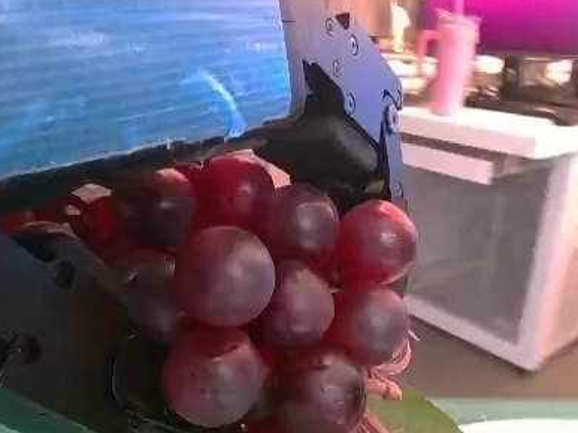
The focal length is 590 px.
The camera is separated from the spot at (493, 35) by 2.08 m.
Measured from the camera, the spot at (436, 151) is 1.72 m away.
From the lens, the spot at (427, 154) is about 1.74 m away.
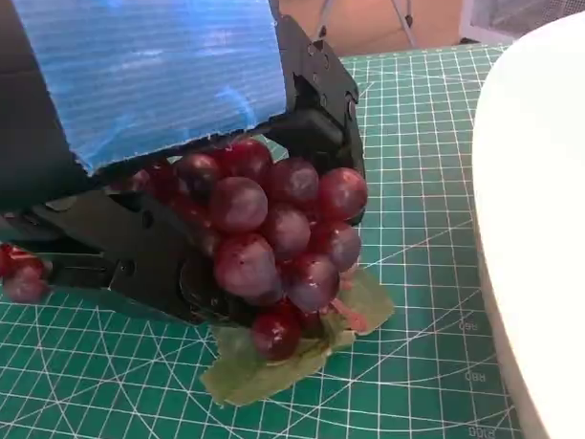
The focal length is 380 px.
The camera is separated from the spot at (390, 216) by 0.18 m.
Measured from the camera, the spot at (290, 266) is 0.10 m away.
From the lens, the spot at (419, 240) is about 0.17 m away.
